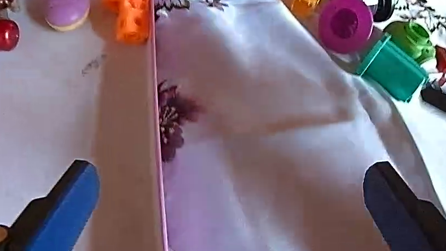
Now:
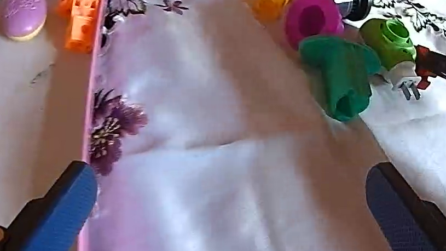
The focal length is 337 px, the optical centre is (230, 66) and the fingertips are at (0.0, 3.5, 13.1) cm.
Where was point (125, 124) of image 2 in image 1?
[183, 113]
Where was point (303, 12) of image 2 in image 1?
[338, 13]
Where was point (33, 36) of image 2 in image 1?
[77, 27]
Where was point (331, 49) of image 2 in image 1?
[366, 47]
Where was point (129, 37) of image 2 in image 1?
[176, 30]
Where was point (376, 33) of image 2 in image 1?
[401, 34]
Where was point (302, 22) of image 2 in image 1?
[336, 23]
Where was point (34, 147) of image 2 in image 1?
[91, 137]
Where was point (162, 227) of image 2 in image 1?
[227, 209]
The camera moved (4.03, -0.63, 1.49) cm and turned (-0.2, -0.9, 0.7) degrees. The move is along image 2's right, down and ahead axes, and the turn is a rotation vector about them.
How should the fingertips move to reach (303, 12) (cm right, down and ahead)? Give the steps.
In image 1: (338, 13)
Lens distortion: too large to triangulate
Depth by eye ≈ 29.1 cm
Right of the camera ≈ 6.4 cm
Down from the camera ≈ -4.8 cm
From the fingertips = (right, down, depth) - fingertips = (6.4, -4.8, 29.1) - (0.0, 3.5, 13.1) = (6.4, -8.3, 16.0) cm
Between the fingers? no
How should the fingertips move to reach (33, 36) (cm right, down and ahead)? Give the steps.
In image 1: (77, 27)
Lens distortion: too large to triangulate
Depth by eye ≈ 23.1 cm
Right of the camera ≈ -15.5 cm
Down from the camera ≈ -2.4 cm
From the fingertips = (right, down, depth) - fingertips = (-15.5, -2.4, 23.1) - (0.0, 3.5, 13.1) = (-15.5, -5.9, 10.0) cm
Between the fingers? no
